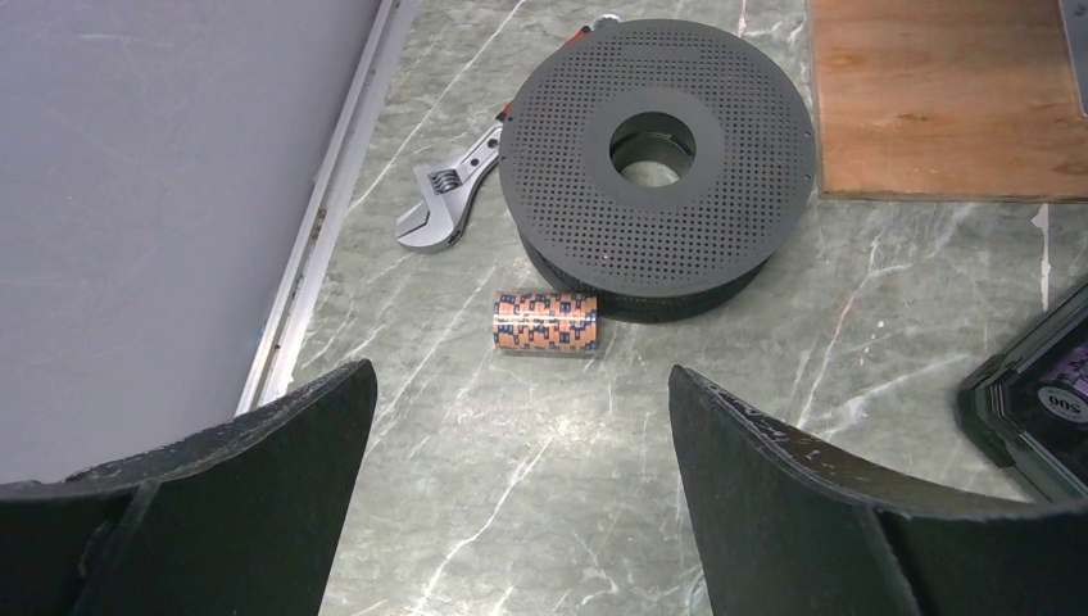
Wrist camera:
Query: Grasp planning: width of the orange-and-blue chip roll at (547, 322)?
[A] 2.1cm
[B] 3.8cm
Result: [B]
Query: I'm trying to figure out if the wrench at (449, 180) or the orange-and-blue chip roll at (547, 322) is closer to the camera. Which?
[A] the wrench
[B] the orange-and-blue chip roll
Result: [B]
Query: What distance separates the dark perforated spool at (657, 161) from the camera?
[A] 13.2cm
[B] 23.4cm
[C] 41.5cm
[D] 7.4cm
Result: [C]
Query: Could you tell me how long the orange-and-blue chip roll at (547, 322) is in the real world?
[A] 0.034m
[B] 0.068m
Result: [B]
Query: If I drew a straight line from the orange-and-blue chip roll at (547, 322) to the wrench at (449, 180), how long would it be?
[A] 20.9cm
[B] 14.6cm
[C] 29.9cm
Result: [B]
